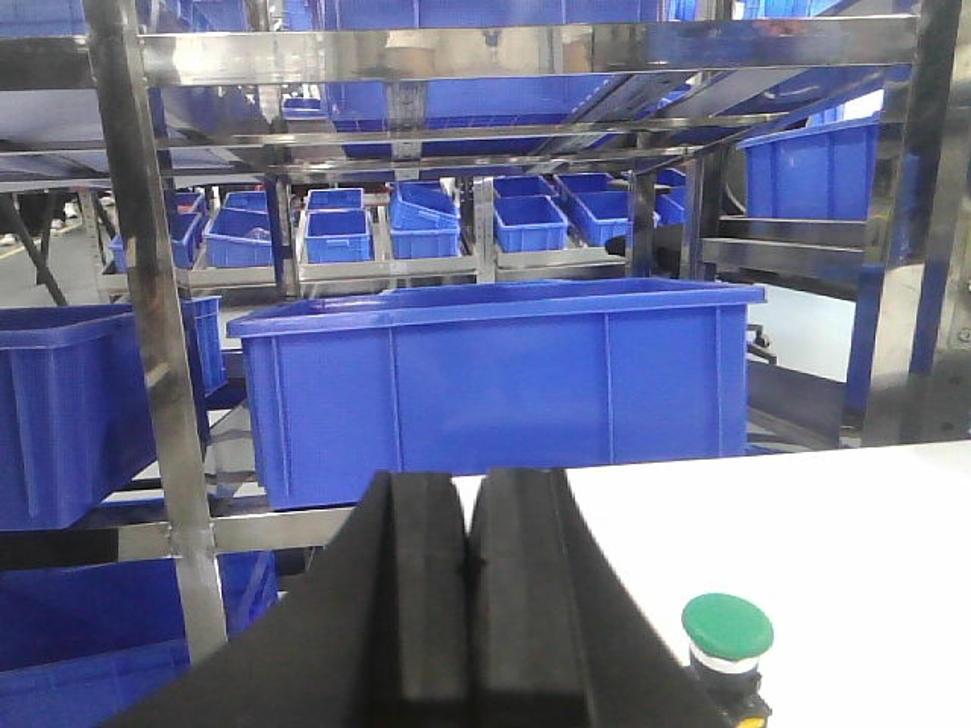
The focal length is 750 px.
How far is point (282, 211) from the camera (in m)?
1.293
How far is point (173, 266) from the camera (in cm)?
60.5
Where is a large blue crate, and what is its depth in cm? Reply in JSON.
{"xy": [493, 381], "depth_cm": 65.3}
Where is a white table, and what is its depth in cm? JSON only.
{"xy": [820, 548], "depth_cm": 48.7}
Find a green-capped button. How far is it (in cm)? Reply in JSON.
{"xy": [727, 639], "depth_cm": 30.5}
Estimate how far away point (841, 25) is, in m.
0.613
